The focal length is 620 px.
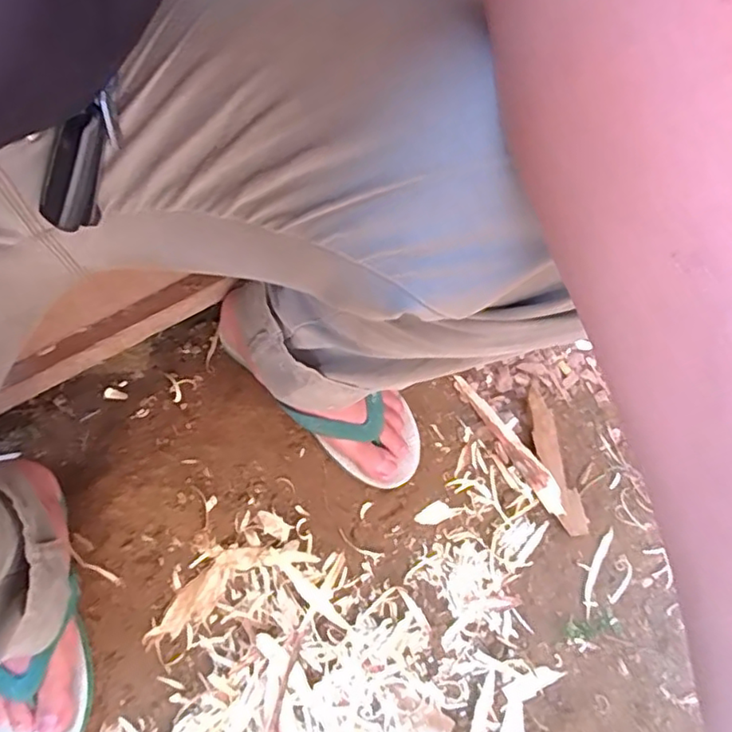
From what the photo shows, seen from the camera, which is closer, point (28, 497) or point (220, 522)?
point (28, 497)

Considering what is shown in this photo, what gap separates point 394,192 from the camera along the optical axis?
0.282m

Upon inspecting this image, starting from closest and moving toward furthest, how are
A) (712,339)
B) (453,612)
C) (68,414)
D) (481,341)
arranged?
1. (712,339)
2. (481,341)
3. (453,612)
4. (68,414)

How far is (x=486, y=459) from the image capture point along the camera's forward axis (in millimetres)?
671

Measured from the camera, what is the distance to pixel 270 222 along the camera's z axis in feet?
1.105

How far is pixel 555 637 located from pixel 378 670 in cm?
18.5

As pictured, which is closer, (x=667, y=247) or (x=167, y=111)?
(x=667, y=247)

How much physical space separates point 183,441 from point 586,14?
21.37 inches

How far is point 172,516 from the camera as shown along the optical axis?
59.4 centimetres

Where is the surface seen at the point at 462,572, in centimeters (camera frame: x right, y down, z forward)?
(9.9, 21.0, 62.5)

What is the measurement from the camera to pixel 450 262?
0.273 metres

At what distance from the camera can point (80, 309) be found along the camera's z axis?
619mm

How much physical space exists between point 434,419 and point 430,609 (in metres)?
0.196

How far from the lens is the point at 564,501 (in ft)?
2.160

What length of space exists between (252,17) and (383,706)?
55.2 centimetres

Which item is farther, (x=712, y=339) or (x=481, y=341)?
(x=481, y=341)

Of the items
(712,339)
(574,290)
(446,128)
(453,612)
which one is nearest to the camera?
(712,339)

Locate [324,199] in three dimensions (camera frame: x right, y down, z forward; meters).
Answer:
(-0.020, -0.081, 0.307)

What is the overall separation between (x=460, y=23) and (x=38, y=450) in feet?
1.949

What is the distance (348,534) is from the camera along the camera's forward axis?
0.620 metres

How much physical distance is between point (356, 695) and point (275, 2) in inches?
21.37

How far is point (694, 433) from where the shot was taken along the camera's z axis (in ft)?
0.531

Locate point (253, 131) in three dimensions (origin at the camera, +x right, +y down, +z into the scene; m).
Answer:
(-0.057, -0.119, 0.321)
